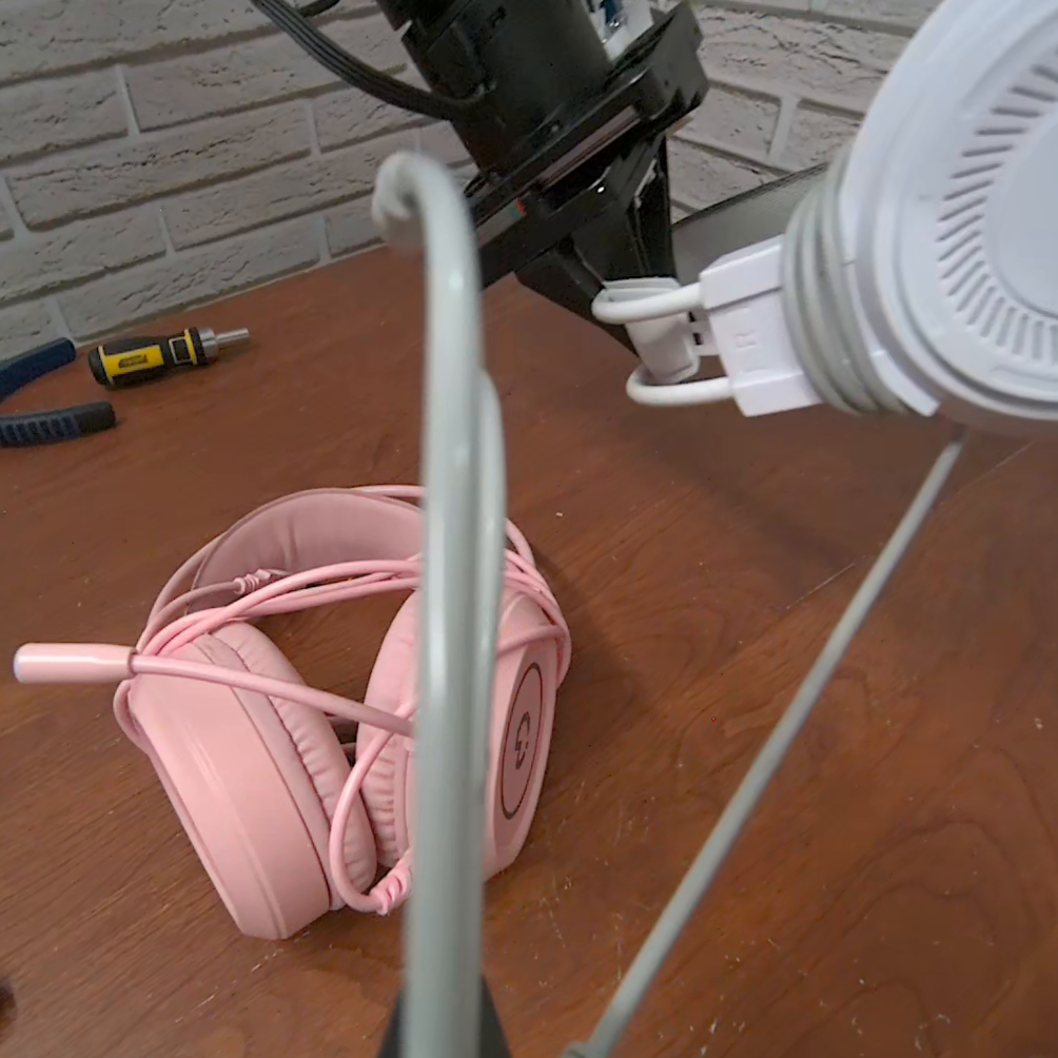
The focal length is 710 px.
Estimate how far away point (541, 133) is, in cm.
24.5
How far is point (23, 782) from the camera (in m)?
0.319
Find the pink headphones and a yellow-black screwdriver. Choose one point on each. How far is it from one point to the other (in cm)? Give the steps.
Pink headphones: pixel (217, 708), depth ≈ 21.1 cm
Yellow-black screwdriver: pixel (125, 360), depth ≈ 52.3 cm
Difference across the image ≈ 25.8 cm
Depth difference = 52.3 - 21.1 = 31.2 cm
Straight-line distance = √(difference across the image² + depth difference²) = √(25.8² + 31.2²) = 40.5 cm
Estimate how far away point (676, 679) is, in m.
0.333
